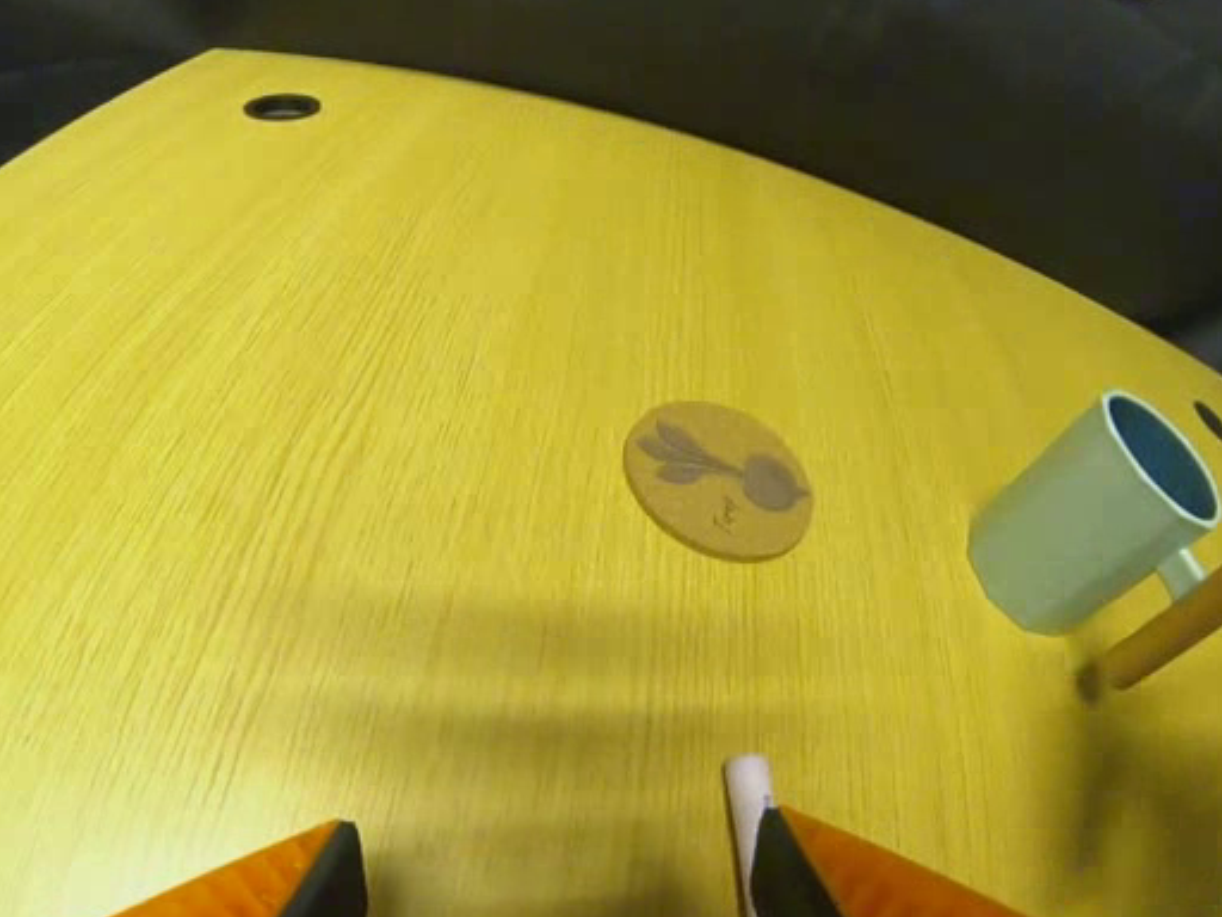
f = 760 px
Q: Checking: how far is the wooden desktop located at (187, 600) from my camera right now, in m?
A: 0.185 meters
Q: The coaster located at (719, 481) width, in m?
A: 0.076 meters
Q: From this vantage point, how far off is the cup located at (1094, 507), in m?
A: 0.238 meters
